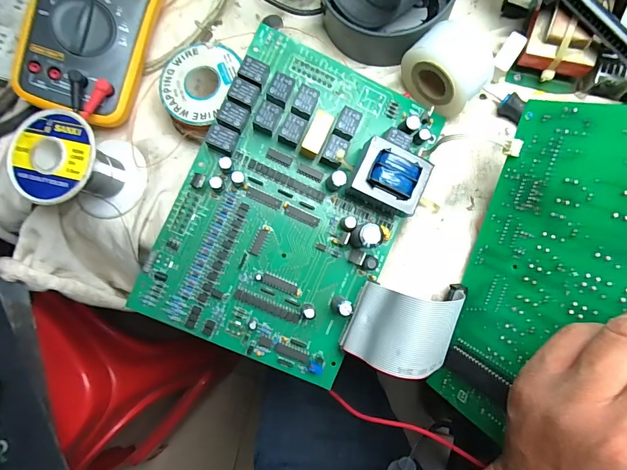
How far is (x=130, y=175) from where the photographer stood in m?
0.31

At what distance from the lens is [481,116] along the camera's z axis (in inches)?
11.88

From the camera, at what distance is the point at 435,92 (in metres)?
0.29

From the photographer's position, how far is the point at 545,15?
277 mm

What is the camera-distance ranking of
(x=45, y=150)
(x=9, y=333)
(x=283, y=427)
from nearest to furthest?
(x=45, y=150)
(x=283, y=427)
(x=9, y=333)

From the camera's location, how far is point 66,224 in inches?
12.58

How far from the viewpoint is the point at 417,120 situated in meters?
0.27

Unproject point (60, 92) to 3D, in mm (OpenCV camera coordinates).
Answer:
(-194, -109, 290)

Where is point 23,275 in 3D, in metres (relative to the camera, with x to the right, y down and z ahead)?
(-0.229, 0.032, 0.300)

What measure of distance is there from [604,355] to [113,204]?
0.33 m

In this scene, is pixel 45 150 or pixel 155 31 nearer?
pixel 45 150

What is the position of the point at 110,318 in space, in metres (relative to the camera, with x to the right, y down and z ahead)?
(-0.339, 0.139, 0.633)

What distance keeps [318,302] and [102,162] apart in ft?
0.64

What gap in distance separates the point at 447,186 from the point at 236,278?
0.17 m

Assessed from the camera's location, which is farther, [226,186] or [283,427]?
[283,427]

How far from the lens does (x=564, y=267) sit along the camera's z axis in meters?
0.22

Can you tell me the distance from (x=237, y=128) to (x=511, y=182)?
189 millimetres

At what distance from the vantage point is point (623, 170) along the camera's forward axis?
204mm

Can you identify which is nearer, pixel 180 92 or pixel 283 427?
pixel 180 92

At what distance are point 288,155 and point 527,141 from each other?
0.16 metres

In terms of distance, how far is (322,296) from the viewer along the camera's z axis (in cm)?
28.5

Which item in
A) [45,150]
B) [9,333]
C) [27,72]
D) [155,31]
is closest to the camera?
[45,150]

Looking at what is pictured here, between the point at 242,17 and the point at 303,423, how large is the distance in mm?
404
